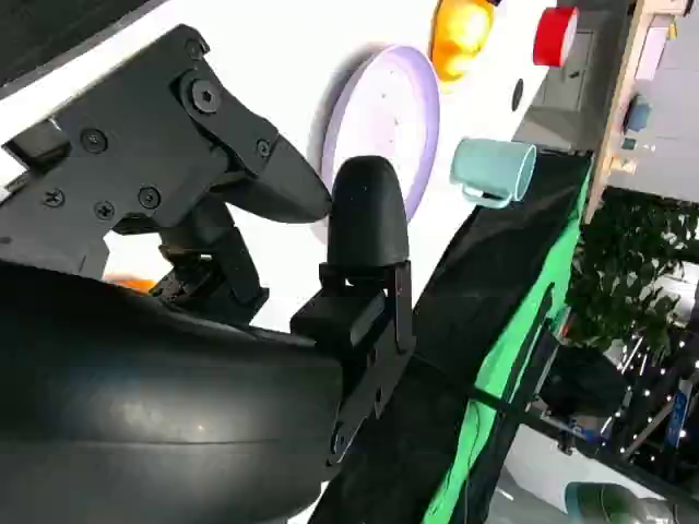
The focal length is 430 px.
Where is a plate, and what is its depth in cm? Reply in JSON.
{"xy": [382, 121], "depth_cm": 41.0}
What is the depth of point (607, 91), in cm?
180.3
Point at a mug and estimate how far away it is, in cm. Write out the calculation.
Location: (492, 174)
Endpoints: (452, 167), (530, 179)
Apparent span = √((530 − 452)² + (179 − 167)²) = 79 px
Physical span ≈ 11.5 cm
Depth = focal length × physical span ÷ apparent span = 430 × 11.5 ÷ 79 = 62.6 cm
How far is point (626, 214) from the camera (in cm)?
353.7
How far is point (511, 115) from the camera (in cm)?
75.7
